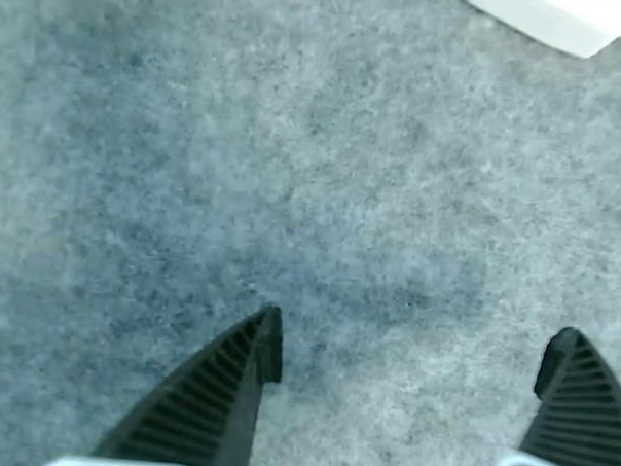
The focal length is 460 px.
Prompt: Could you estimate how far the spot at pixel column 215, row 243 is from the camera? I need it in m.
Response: 0.143 m

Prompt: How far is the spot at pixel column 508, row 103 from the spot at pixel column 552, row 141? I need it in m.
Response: 0.019 m

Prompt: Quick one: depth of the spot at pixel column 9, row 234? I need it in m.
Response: 0.143 m

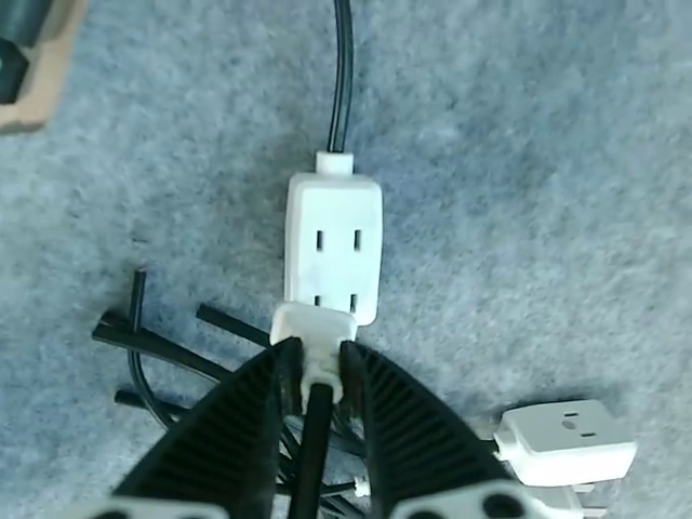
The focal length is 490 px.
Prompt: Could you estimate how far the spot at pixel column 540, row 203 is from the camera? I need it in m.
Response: 0.188 m

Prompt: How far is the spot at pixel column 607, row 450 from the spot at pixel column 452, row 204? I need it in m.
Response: 0.115 m

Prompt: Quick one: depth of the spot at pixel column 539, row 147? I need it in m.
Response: 0.180 m

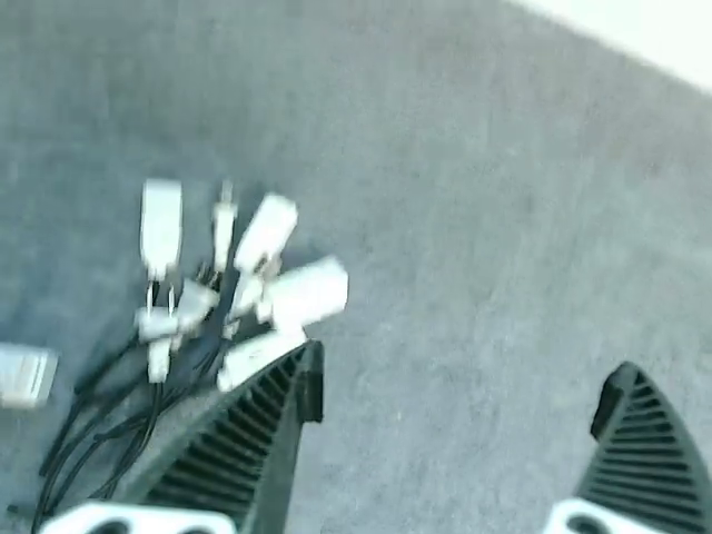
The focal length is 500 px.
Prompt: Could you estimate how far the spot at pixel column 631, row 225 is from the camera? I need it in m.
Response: 0.403 m

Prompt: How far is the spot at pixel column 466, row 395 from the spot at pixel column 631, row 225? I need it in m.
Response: 0.197 m

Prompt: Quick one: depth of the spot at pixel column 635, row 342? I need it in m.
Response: 0.374 m

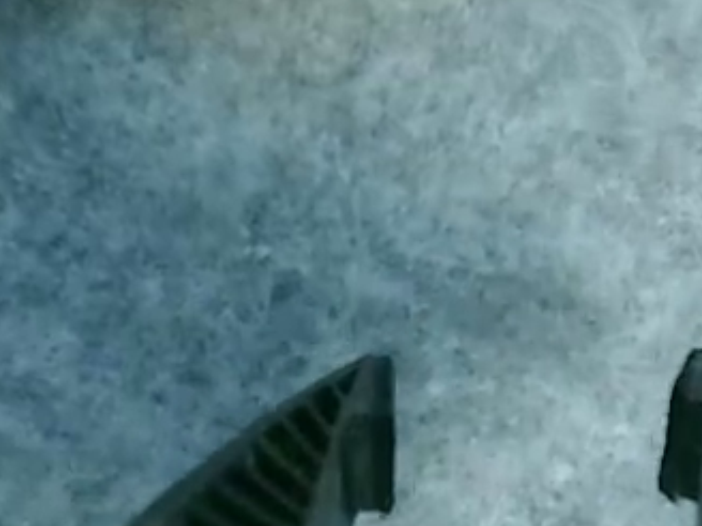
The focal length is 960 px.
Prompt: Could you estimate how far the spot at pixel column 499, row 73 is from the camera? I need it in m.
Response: 0.172 m

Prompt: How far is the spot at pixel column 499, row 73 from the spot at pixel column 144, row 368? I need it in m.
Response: 0.079 m

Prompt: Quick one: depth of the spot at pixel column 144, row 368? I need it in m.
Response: 0.161 m

